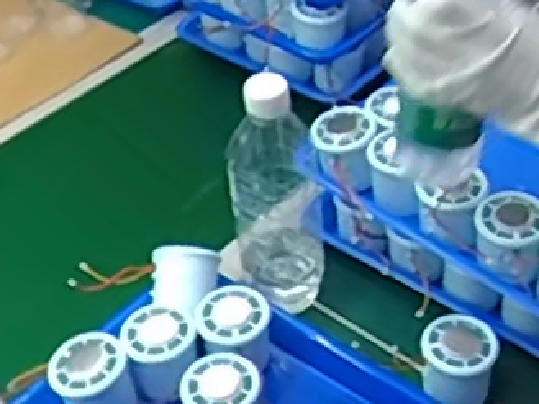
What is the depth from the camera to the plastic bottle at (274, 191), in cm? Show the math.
Opposite edges: (255, 73), (291, 313)
Actual span parallel to the image plane ≈ 19.5 cm
Span in the image = sqrt((291 - 255)^2 + (313 - 73)^2) = 243 px
Focal length ≈ 950 px
Distance from the camera = focal length * actual span / span in the image = 950 * 19.5 / 243 = 76.2 cm
